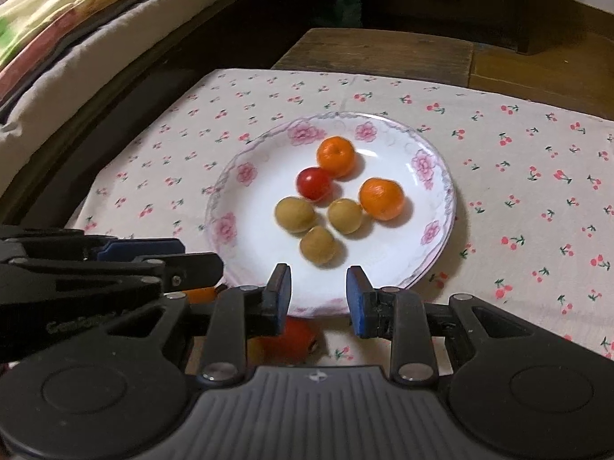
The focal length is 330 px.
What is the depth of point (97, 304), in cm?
8.6
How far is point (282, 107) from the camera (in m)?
0.378
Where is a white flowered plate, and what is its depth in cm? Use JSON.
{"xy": [395, 253], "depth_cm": 22.9}
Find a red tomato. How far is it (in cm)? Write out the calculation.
Position in the image: (313, 180)
Edges: (301, 171), (326, 195)
Span in pixels = √((326 − 301)² + (195 − 171)²) = 35 px
Actual span ≈ 2.7 cm
Distance from the camera = focal length × actual span ÷ span in pixels = 330 × 2.7 ÷ 35 = 25.5 cm
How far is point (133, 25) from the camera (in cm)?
34.6
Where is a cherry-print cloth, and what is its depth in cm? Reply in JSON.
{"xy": [556, 239], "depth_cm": 21.1}
